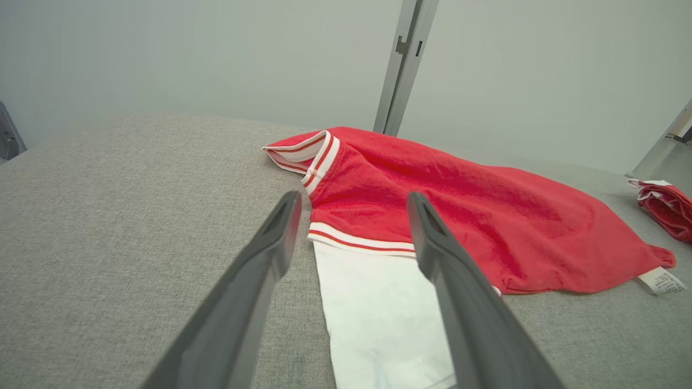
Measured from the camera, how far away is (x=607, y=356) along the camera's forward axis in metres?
0.188

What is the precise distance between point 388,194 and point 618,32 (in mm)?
895

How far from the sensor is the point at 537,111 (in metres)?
0.761

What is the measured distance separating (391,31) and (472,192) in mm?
494

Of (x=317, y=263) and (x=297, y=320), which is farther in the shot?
(x=317, y=263)

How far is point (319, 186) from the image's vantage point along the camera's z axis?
244 mm

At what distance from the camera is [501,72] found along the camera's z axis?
68.6 centimetres

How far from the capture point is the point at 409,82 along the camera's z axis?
2.239 feet

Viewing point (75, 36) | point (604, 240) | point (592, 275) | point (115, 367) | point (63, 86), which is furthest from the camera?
point (63, 86)

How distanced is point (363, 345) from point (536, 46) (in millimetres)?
825

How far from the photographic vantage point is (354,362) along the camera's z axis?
0.158m

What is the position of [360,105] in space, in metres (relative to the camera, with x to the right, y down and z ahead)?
(0.038, -0.215, 0.702)

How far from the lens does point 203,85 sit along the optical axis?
63.1cm

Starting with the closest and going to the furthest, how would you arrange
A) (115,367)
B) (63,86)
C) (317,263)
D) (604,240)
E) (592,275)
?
(115,367) < (317,263) < (592,275) < (604,240) < (63,86)

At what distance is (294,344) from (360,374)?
0.044 metres

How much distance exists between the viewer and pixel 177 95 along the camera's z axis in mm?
638

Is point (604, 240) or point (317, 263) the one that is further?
point (604, 240)

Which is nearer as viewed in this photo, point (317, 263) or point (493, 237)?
point (317, 263)

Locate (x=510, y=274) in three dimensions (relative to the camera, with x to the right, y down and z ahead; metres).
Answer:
(0.141, 0.076, 0.223)

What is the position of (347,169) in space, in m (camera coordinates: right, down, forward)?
(0.001, -0.016, 0.248)

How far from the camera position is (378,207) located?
255mm

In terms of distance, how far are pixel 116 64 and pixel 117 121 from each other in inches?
14.33

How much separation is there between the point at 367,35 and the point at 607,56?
0.680 m
